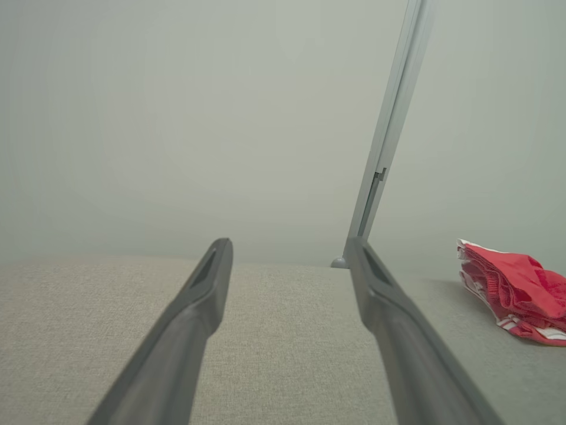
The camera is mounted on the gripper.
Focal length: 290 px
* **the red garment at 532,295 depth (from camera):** 36 centimetres
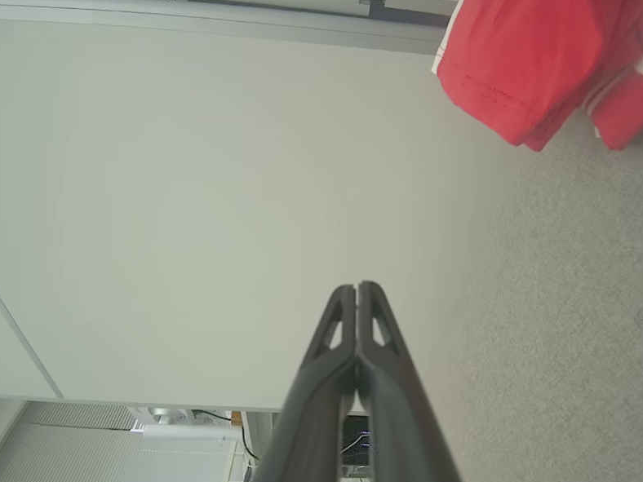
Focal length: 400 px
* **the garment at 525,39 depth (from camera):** 19 centimetres
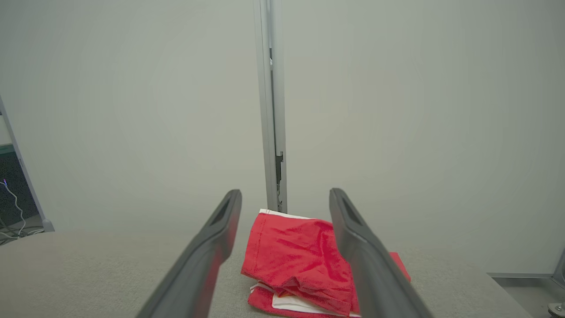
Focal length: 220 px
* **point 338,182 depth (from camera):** 72 centimetres
